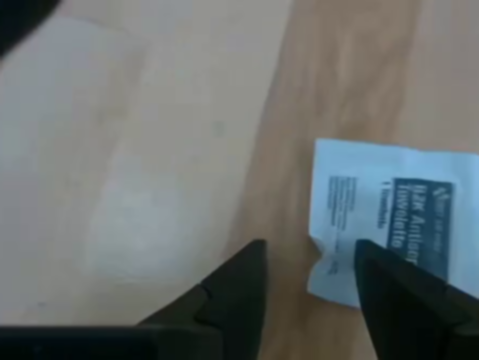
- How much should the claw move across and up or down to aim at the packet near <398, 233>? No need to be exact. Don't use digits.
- three centimetres right, zero centimetres up
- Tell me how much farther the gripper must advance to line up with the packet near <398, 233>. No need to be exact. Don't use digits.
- one centimetre
